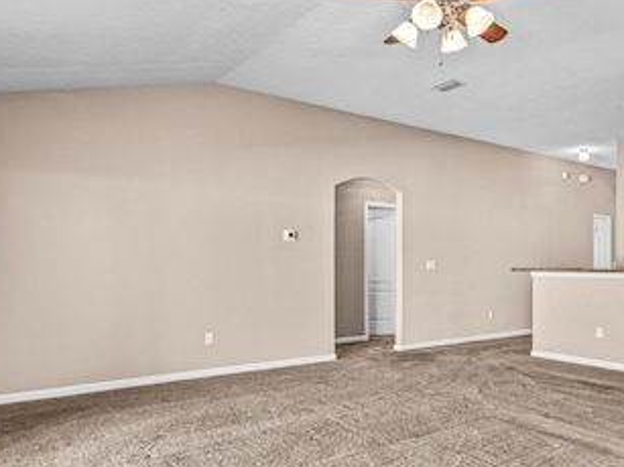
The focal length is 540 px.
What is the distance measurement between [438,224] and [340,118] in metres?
1.94

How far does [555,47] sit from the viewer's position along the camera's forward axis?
4351 mm

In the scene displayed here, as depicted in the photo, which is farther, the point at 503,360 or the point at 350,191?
the point at 350,191

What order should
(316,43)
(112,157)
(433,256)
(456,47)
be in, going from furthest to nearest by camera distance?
(433,256), (112,157), (316,43), (456,47)

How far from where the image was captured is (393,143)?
22.6ft

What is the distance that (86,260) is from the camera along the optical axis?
513 centimetres

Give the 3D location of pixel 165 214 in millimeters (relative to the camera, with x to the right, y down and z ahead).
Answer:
(-1321, -148, 5461)

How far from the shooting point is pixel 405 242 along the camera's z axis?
272 inches

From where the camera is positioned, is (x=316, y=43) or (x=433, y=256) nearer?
(x=316, y=43)

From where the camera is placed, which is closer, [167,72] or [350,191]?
[167,72]

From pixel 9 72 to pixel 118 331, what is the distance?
7.32 feet

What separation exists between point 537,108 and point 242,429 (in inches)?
186

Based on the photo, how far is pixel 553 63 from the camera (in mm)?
4698

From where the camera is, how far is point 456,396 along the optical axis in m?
4.27

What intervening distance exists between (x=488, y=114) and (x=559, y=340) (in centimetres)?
283

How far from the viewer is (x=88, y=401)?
185 inches

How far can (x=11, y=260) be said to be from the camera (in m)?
4.88

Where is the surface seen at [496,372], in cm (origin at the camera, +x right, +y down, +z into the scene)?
(192, 144, 521)

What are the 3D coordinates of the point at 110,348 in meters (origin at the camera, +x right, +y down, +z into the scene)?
(-1.75, 1.07, 5.15)

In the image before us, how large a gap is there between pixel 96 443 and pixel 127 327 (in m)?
1.75

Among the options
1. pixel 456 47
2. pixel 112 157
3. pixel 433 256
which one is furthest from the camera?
pixel 433 256

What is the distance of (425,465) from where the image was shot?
110 inches

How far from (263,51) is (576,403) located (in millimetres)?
3845
